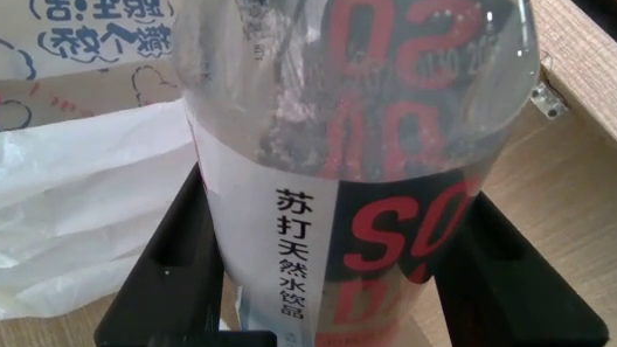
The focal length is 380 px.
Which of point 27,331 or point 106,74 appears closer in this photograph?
point 27,331

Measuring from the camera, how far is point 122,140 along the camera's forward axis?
0.157 meters

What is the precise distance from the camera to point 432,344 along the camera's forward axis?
0.361m

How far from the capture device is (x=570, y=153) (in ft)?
0.992

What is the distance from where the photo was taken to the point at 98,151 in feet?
0.493

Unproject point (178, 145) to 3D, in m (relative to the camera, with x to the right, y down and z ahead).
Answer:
(-0.064, -0.014, 0.183)

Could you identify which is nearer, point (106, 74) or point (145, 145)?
point (145, 145)

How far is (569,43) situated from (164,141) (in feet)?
0.662

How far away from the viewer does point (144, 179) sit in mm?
182

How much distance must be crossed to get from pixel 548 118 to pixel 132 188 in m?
0.310

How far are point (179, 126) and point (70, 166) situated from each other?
0.167 ft

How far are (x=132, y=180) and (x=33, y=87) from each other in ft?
0.431

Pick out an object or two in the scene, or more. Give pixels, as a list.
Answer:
- bottle [352,146]
- bag [42,208]

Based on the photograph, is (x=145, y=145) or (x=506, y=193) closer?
(x=145, y=145)

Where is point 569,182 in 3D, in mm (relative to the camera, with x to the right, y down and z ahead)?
(202, 7, 304)

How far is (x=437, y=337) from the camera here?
1.185 ft

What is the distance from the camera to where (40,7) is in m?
0.243

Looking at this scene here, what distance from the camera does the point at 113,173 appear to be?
170 mm
